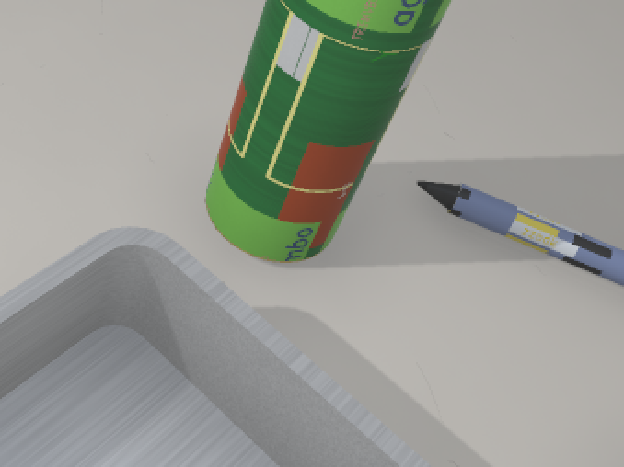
Q1. Identify the one closer to the camera: the marker at pixel column 571, row 247 or the can at pixel column 332, row 61.
A1. the can

Q2. Identify the one closer to the camera: the spot at column 56, row 65 or the spot at column 566, row 111.
A2. the spot at column 56, row 65

Q3. Identify the one closer to the camera: the spot at column 372, row 6 or the spot at column 450, row 94.
A3. the spot at column 372, row 6

Q4. For the log: distance between the marker at pixel column 571, row 247 and the can at pixel column 332, row 61?
A4. 16.0 centimeters

Q5. the camera and the spot at column 477, row 182 more than 20 centimeters apart?
A5. yes

